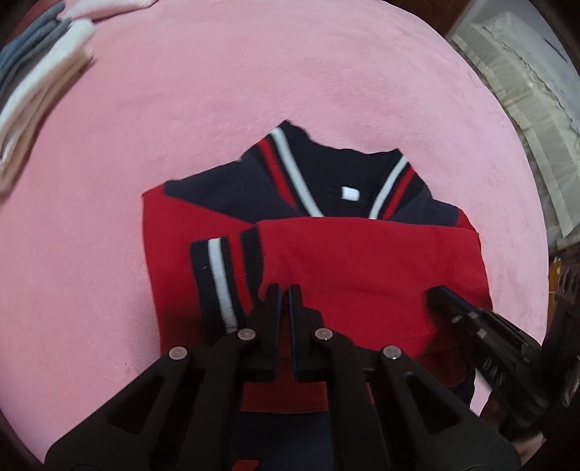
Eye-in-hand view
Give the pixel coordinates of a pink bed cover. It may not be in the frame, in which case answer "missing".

<254, 71>

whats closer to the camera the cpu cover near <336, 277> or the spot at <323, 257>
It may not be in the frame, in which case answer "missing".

missing

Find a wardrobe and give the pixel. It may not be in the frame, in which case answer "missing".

missing

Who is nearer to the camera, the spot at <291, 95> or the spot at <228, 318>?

spot at <228, 318>

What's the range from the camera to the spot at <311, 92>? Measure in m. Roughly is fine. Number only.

0.21

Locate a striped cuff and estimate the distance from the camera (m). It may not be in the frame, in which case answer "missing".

<220, 274>, 0.13 m

